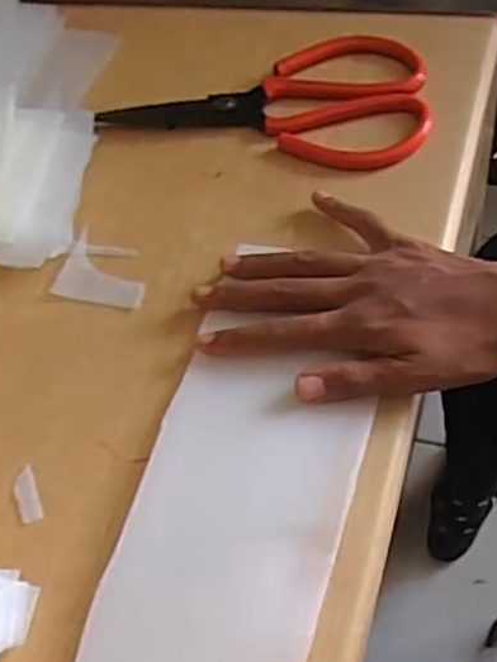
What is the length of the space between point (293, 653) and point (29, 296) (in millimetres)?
255

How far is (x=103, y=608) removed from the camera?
1.227 ft

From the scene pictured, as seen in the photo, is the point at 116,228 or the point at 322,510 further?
the point at 116,228

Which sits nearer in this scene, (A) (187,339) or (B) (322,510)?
(B) (322,510)

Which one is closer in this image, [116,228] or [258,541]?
[258,541]

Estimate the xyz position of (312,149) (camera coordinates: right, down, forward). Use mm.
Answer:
(42, -113, 509)

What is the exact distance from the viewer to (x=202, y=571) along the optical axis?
377 millimetres

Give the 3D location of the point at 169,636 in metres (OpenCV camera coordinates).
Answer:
(-0.034, 0.137, 0.365)

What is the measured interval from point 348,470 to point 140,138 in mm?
264

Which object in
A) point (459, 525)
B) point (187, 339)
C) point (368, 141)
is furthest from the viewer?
point (459, 525)

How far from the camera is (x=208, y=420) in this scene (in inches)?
16.58

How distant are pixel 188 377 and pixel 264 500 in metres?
0.08

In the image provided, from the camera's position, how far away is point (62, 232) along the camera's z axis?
0.49 m

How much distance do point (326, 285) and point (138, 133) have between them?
0.598 ft

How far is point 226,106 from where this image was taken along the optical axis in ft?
1.74

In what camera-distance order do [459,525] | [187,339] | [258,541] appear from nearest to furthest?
[258,541] < [187,339] < [459,525]

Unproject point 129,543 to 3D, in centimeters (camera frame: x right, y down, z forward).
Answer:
(-5.4, 10.1, 39.0)

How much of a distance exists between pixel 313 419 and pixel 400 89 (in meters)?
0.24

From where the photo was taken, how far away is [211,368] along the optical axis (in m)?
0.44

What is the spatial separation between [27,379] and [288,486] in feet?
0.53

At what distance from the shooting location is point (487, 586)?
1.06 meters

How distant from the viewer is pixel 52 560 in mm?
406

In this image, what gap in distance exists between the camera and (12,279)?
0.50 m
